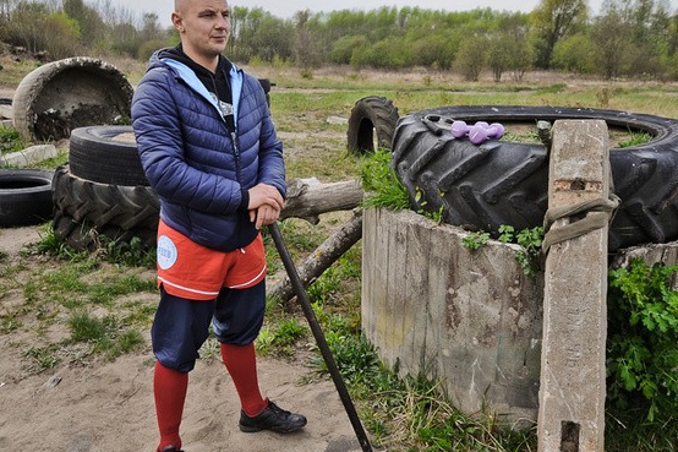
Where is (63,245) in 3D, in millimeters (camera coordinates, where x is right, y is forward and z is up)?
(-2579, 5637, -183)

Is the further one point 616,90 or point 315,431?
point 616,90

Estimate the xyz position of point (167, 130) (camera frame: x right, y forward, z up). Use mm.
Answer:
(-681, 2380, 378)

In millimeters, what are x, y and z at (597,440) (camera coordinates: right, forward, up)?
(900, 2048, -745)

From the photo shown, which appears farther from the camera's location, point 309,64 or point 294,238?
point 309,64

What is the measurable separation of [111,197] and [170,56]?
3211 millimetres

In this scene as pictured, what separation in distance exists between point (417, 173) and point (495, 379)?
1091mm

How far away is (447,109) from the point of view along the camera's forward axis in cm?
402

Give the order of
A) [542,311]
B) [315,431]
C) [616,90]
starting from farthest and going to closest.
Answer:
[616,90]
[315,431]
[542,311]

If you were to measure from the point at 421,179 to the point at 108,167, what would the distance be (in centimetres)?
341

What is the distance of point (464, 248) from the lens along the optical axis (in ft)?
9.00

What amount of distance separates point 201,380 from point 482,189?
1.96 m

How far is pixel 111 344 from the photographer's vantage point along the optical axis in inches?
155

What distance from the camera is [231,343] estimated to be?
113 inches

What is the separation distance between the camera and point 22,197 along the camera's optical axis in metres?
6.43

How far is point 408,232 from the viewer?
3.03 m

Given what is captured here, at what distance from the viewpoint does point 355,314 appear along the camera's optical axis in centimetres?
416

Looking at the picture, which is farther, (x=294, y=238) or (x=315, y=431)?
(x=294, y=238)

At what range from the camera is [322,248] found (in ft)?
14.4

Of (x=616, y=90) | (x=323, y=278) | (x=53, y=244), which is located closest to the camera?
(x=323, y=278)

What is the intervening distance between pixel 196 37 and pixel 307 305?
1.22 metres

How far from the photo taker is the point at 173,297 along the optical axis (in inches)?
101

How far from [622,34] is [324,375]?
49.4 m
